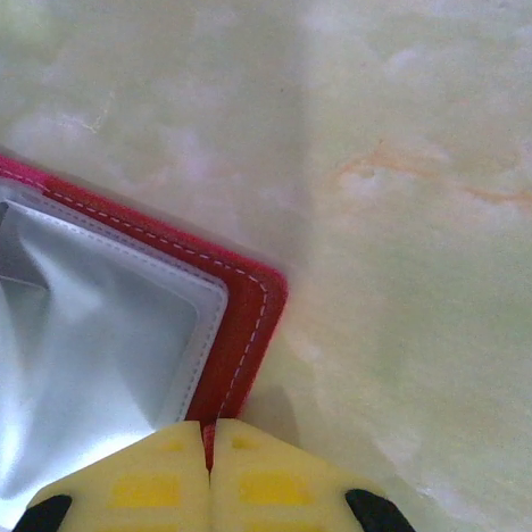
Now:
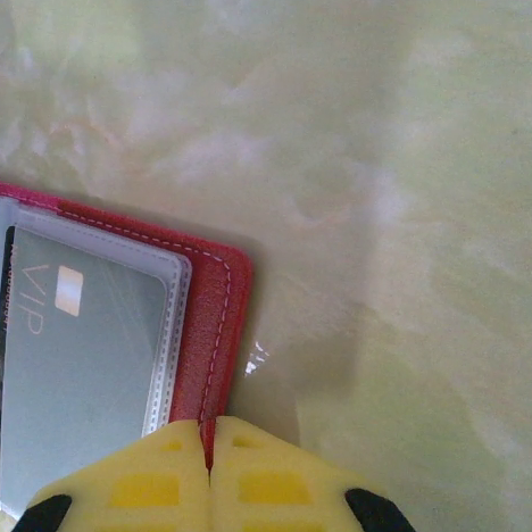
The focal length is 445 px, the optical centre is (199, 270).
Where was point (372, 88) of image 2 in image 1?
[167, 57]
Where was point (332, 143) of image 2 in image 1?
[143, 112]
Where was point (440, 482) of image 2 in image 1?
[272, 393]
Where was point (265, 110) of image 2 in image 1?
[81, 85]
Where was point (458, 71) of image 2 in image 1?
[232, 38]
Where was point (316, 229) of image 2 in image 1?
[142, 192]
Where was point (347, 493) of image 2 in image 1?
on the gripper
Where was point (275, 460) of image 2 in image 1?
on the gripper
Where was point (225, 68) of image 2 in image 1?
[38, 46]
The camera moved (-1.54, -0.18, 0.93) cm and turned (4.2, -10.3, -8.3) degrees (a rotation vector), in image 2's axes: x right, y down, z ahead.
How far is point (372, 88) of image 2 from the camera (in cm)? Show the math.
Match in image 1: (167, 57)
Lens distortion: small
Without the rotation = (167, 57) rotated by (-4.2, 10.3, 8.3) degrees = (275, 97)
Disparity in x = 275 − 372 = -97 px
Pixels from centre = 275 − 199 = 76 px
Depth = (focal length × move right − pixels from centre × move ahead) / disparity = (445 × (-1.54) − 76 × 0.93) / (-97) = (-685.3 − 70.68) / (-97) = -755.98 / (-97) = 7.8 cm
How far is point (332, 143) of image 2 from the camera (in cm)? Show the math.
Match in image 1: (143, 112)
Lens distortion: small
Without the rotation = (143, 112) rotated by (-4.2, 10.3, 8.3) degrees = (244, 148)
Disparity in x = 244 − 332 = -88 px
Pixels from centre = 244 − 199 = 45 px
Depth = (focal length × move right − pixels from centre × move ahead) / disparity = (445 × (-1.54) − 45 × 0.93) / (-88) = (-685.3 − 41.85) / (-88) = -727.15 / (-88) = 8.3 cm
